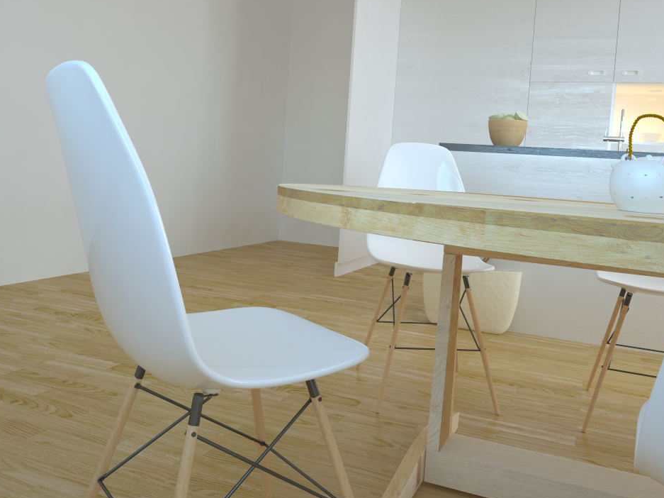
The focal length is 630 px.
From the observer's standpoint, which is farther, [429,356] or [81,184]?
[429,356]

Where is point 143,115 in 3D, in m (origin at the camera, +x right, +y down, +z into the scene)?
(-1.34, -0.95, 4.43)

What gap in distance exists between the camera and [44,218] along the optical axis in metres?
3.78

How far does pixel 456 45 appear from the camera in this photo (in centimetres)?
498

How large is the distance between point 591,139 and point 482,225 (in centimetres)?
408

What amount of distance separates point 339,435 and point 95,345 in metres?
1.22

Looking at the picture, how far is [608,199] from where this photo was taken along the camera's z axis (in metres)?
3.00

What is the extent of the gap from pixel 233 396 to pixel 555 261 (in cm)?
118

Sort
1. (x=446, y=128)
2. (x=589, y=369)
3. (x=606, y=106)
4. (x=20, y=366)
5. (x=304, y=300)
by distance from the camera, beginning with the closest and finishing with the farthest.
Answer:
(x=20, y=366), (x=589, y=369), (x=304, y=300), (x=606, y=106), (x=446, y=128)

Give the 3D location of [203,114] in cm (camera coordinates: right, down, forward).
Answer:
(-105, -110, 508)

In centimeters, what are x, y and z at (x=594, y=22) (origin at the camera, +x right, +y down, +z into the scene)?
(197, -170, 455)

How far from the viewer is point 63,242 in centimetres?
393

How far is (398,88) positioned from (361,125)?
2.72 ft

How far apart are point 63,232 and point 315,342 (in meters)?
3.23

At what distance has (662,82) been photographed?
442 centimetres

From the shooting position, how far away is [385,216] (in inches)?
45.4

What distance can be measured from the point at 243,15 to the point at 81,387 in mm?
4136

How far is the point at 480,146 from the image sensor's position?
3225 millimetres

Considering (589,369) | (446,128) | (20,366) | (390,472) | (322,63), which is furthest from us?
(322,63)

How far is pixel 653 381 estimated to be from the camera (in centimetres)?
257

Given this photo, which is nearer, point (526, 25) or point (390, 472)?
point (390, 472)

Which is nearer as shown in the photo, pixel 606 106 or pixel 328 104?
pixel 606 106

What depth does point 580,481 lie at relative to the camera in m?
1.48
